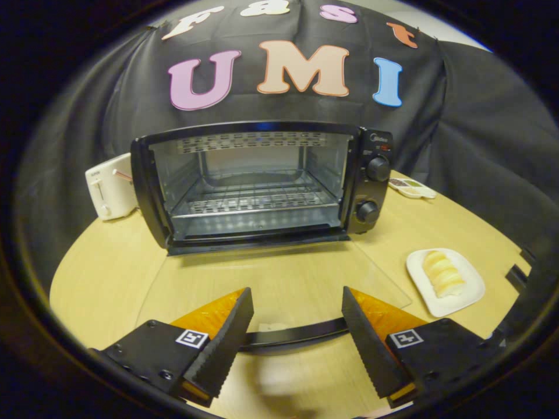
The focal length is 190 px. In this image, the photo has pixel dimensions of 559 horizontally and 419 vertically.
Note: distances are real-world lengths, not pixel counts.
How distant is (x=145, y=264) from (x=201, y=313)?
24.3 cm

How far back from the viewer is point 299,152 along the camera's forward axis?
0.418m

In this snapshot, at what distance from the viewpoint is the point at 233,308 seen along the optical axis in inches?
4.25

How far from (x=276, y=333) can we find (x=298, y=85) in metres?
0.783

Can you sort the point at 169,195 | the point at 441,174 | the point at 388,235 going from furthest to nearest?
the point at 441,174 → the point at 388,235 → the point at 169,195

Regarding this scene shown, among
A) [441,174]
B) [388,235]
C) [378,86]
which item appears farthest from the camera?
[441,174]

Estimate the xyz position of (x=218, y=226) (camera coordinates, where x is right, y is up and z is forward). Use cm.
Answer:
(-9.5, -3.0, 28.5)

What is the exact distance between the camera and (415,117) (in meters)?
0.628

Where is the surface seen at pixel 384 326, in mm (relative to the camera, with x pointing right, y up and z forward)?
(53, -72, 71)

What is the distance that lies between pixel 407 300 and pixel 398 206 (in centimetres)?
32.6

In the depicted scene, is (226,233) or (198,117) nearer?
(226,233)

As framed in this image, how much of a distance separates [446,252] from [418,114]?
815mm

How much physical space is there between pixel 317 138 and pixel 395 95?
73.4cm

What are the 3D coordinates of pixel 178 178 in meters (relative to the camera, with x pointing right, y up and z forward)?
(-0.162, 0.056, 0.270)

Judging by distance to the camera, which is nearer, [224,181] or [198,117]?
[224,181]

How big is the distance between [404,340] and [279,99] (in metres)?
0.762

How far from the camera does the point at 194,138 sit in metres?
0.193

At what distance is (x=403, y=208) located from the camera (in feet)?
1.387

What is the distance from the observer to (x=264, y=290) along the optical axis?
0.222 metres

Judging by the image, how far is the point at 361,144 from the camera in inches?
8.83

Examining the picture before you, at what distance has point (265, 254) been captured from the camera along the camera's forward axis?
0.280 m

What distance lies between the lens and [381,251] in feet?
0.917

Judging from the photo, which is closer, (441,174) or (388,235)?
(388,235)
